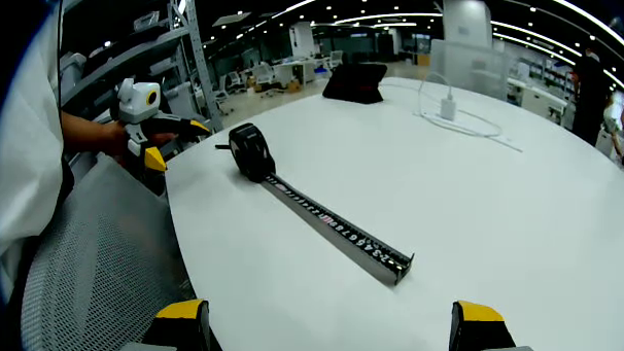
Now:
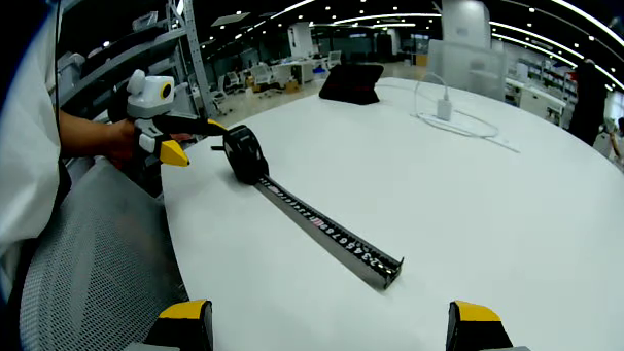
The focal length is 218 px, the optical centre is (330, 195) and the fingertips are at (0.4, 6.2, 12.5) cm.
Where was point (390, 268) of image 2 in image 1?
[400, 264]
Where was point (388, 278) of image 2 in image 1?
[399, 274]
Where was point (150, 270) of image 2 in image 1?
[156, 269]
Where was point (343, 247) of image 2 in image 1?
[353, 244]
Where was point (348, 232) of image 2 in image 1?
[358, 229]
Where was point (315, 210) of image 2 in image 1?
[324, 207]
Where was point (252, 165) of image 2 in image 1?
[259, 163]
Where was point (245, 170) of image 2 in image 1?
[251, 168]
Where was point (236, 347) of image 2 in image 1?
[238, 347]
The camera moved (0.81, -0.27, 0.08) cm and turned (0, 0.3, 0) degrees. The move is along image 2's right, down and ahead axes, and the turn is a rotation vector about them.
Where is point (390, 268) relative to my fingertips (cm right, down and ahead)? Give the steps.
Match in image 1: (400, 264)
Lens distortion: small
Corrected for the turn = (400, 264) rotated by (0, -0.3, 0) degrees = (399, 264)
Parallax in x = 399 - 390 = 9 px, too small to triangulate
Depth ≈ 17.4 cm
Right of the camera ≈ 5.1 cm
Down from the camera ≈ 6.3 cm
From the fingertips = (right, down, depth) - fingertips = (5.1, 6.3, 17.4) - (0.4, 6.2, 12.5) = (4.7, 0.1, 4.9) cm
If I closed now, would that point be between the fingertips? no
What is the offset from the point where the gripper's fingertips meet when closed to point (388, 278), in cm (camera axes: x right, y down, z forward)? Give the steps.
Match in image 1: (399, 274)
Lens distortion: small
Corrected for the turn = (399, 274) rotated by (0, -0.3, 0) degrees = (398, 274)
Parallax in x = 398 - 388 = 10 px
Pixels from centre = 398 - 330 = 68 px
Depth = (focal length · move right - pixels from centre · move ahead) / parallax = (218 · 0.81 - 68 · 0.08) / 10 = (176.58 - 5.44) / 10 = 171.14 / 10 = 17.1 cm
Right of the camera ≈ 4.9 cm
Down from the camera ≈ 7.1 cm
From the fingertips = (right, down, depth) - fingertips = (4.9, 7.1, 17.1) - (0.4, 6.2, 12.5) = (4.5, 0.9, 4.6) cm
If I closed now, would that point be between the fingertips? no
